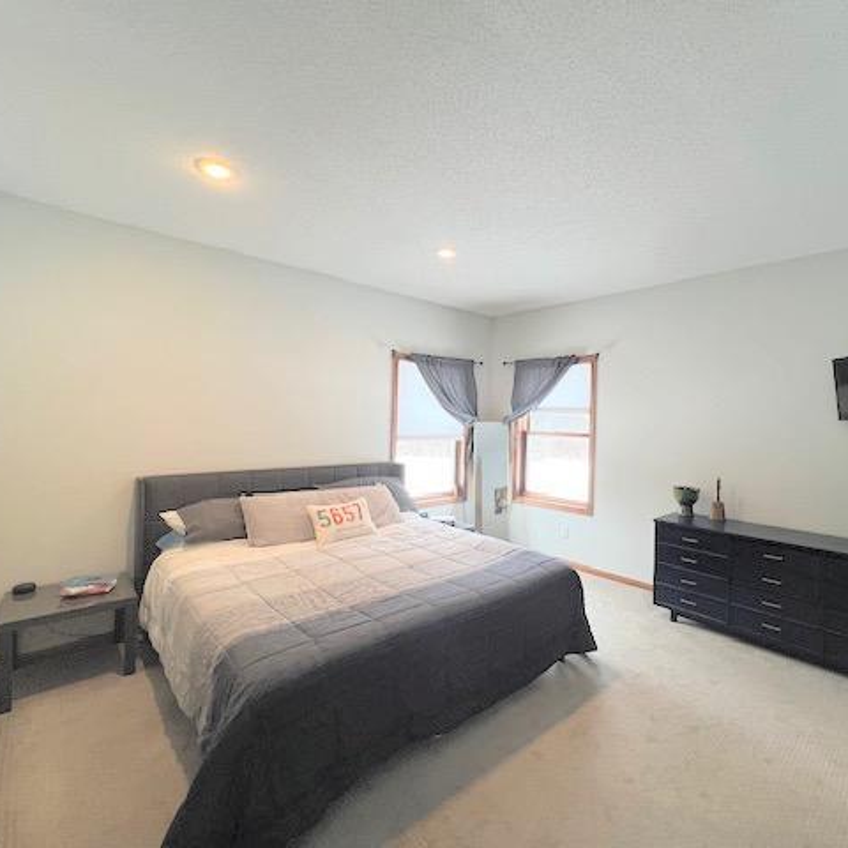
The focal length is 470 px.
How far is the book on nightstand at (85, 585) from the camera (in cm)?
259.2
